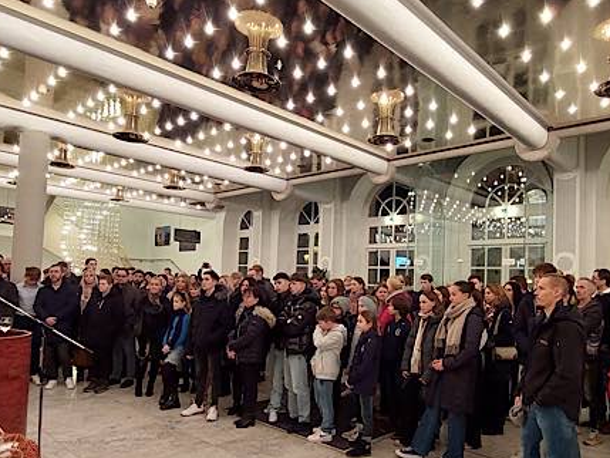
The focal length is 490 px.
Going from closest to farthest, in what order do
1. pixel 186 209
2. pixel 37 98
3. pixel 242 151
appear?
pixel 37 98, pixel 242 151, pixel 186 209

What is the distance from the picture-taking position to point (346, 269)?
13251mm

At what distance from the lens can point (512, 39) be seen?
522cm

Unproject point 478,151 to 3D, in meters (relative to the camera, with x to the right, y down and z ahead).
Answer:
(3.37, -1.46, 9.23)

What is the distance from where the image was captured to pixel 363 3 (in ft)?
13.2

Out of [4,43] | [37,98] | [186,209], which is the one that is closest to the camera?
[4,43]

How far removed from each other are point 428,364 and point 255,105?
5022 millimetres

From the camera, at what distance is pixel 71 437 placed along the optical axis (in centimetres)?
459

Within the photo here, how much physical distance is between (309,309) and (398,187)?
27.3 feet

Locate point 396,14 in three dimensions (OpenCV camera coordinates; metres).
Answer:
(0.81, -1.83, 4.31)

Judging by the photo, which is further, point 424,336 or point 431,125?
point 431,125

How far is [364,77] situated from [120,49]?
117 inches

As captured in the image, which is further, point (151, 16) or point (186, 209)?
point (186, 209)

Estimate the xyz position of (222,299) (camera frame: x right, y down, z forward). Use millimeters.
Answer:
(-900, 813, 5572)

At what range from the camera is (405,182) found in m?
11.3

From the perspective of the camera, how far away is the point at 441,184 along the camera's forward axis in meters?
11.4

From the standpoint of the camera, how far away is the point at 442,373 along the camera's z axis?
391 cm

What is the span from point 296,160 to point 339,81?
15.6 feet

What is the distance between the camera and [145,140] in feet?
26.4

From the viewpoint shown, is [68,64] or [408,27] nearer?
[408,27]

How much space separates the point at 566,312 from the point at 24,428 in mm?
3877

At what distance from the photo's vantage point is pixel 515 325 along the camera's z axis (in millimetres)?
4695

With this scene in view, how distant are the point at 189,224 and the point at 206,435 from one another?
17.4m
